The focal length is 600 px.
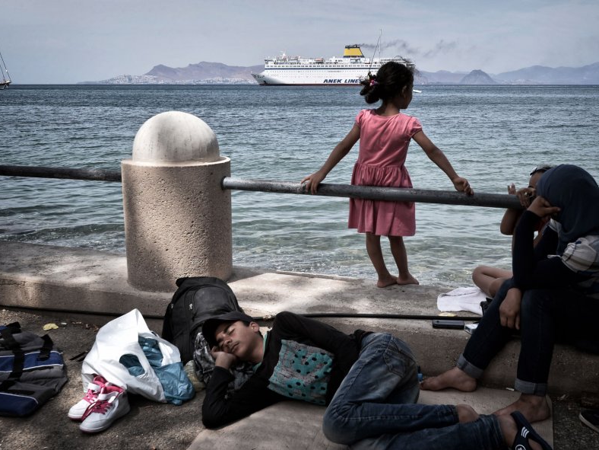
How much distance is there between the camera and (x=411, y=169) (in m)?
17.0

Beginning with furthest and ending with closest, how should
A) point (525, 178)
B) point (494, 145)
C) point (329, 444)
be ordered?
1. point (494, 145)
2. point (525, 178)
3. point (329, 444)

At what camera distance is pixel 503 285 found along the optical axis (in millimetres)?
3189

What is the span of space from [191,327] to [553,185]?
2.20 metres

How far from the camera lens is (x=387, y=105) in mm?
4080

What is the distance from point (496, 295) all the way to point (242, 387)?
4.75ft

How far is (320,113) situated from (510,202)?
153 ft

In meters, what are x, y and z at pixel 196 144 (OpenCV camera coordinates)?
(-0.67, -0.52, 3.94)

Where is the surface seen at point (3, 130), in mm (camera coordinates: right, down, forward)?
(-15065, -4803, 31284)

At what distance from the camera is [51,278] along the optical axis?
4.36 metres

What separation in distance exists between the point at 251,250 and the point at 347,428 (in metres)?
5.96

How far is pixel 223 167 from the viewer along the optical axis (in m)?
4.04

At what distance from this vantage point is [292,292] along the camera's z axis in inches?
159

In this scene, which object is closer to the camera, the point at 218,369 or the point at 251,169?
the point at 218,369

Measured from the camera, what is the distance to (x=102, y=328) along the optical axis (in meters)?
3.53

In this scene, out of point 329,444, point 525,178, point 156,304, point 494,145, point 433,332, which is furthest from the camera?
point 494,145

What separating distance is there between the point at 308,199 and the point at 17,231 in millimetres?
5186

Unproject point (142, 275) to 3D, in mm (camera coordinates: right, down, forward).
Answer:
(-1047, 335, 4063)

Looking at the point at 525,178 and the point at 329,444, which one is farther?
the point at 525,178

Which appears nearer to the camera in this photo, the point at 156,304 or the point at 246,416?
the point at 246,416

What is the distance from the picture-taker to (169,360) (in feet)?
11.4

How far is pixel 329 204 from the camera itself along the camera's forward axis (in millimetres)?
11470

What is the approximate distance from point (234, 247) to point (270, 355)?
565cm
